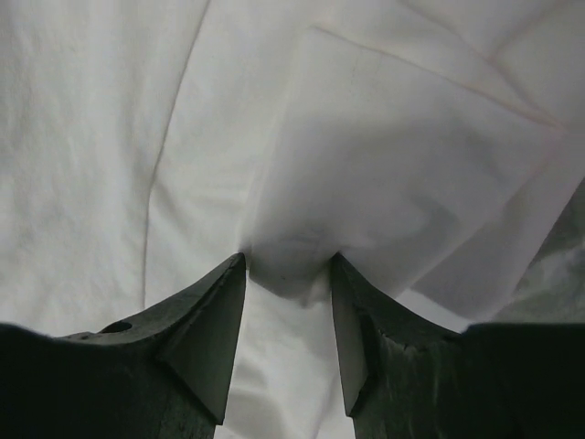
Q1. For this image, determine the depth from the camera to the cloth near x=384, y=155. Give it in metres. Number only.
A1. 0.123

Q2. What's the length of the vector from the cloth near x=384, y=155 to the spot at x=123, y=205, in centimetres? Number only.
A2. 11.4

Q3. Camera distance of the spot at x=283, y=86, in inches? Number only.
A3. 4.8

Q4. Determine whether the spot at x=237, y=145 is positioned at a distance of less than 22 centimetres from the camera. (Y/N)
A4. Y.

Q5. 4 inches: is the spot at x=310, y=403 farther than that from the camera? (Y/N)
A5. Y.

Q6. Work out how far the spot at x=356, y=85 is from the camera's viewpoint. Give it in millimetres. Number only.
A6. 115

